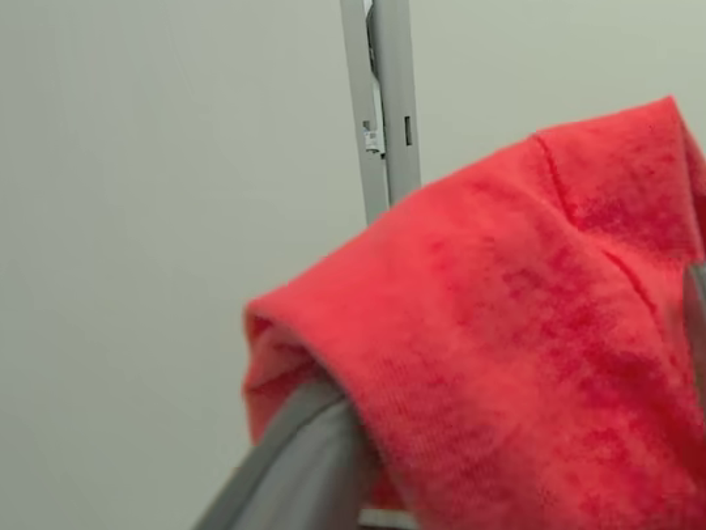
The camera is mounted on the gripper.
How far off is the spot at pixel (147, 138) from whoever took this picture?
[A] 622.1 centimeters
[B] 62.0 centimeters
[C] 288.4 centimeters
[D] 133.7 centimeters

[B] 62.0 centimeters

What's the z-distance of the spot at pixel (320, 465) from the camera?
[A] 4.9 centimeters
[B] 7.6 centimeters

[B] 7.6 centimeters

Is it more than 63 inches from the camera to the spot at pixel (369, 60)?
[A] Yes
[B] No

[B] No

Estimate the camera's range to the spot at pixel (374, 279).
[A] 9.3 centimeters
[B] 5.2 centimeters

[A] 9.3 centimeters

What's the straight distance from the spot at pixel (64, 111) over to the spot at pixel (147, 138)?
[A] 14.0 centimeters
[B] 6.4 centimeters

[B] 6.4 centimeters

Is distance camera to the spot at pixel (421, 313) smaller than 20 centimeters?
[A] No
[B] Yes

[B] Yes

